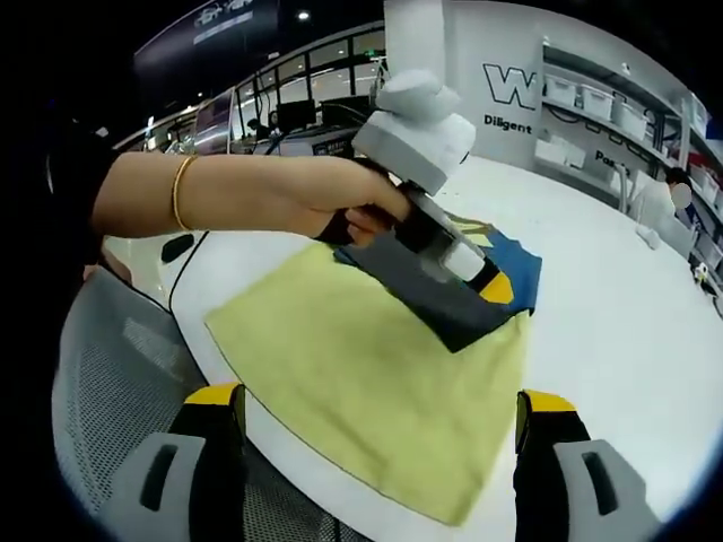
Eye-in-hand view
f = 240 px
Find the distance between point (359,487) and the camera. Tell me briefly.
It's 13.3 cm away.
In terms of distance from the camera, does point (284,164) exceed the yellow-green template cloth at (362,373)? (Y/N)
N
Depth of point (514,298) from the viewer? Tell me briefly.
26.3 cm from the camera.
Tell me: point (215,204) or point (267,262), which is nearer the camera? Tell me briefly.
Point (215,204) is closer.
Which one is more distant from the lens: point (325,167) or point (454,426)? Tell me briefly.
Point (454,426) is the more distant one.
